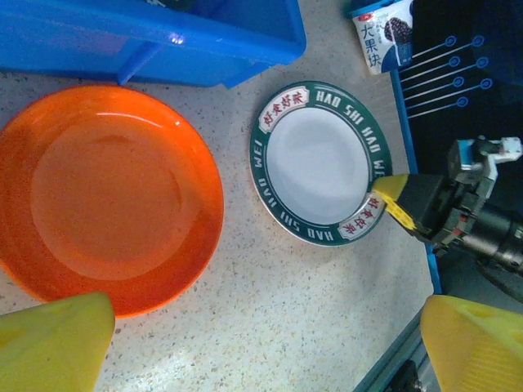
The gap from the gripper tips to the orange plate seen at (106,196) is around 16.3 centimetres.
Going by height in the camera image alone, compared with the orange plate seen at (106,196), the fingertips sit lower.
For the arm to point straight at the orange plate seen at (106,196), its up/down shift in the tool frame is 2.4 centimetres down.
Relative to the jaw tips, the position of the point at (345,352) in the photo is lower.
